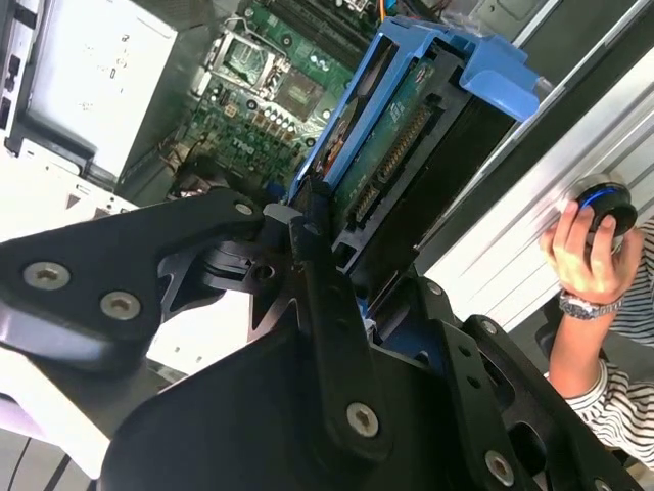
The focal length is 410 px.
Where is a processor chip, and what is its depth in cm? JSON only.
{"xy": [300, 94], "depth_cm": 42.5}
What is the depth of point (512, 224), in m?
0.521
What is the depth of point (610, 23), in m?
0.259
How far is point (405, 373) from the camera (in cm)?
8.6
